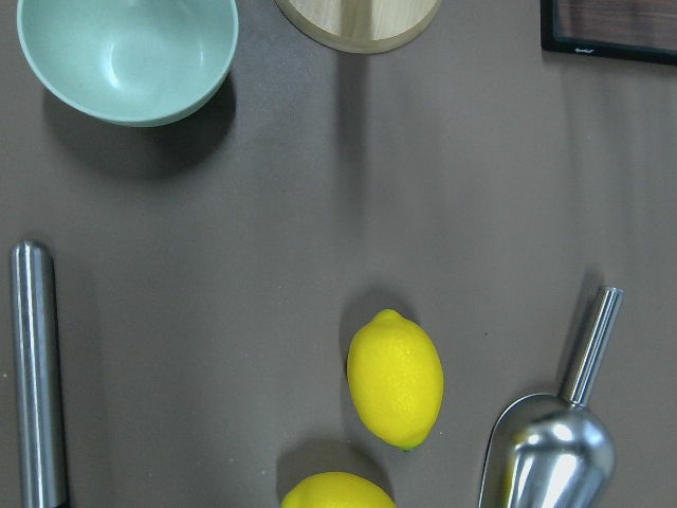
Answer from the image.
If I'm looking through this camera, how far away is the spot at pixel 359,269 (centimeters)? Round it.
Depth: 37 centimeters.
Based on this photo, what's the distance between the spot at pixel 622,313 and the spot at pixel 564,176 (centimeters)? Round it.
My estimate is 12 centimeters.
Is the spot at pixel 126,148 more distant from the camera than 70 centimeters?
No.
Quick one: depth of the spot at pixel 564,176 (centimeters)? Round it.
Maybe 41 centimeters.
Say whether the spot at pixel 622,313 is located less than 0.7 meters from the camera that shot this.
Yes.
